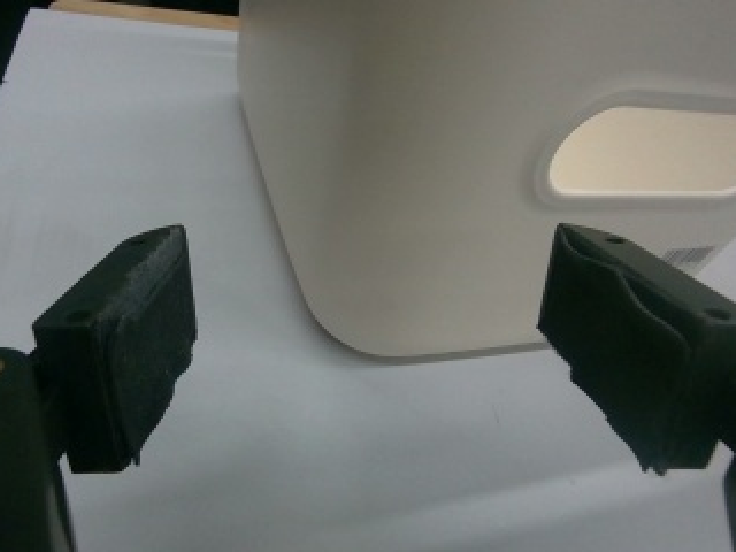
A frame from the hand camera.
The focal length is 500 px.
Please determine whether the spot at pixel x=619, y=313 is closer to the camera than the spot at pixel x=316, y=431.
Yes.
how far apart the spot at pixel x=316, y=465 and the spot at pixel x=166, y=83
0.270 metres.
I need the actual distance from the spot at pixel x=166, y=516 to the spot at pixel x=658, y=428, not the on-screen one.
0.121 metres.
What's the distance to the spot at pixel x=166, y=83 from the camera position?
0.315 metres.
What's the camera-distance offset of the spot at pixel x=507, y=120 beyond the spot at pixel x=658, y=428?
0.036 metres.
